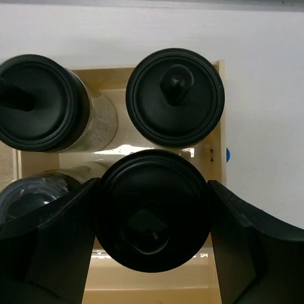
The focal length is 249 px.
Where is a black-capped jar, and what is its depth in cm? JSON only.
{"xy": [152, 210], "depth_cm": 10.9}
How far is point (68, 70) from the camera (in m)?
0.162
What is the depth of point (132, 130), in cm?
26.1
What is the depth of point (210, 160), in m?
0.235
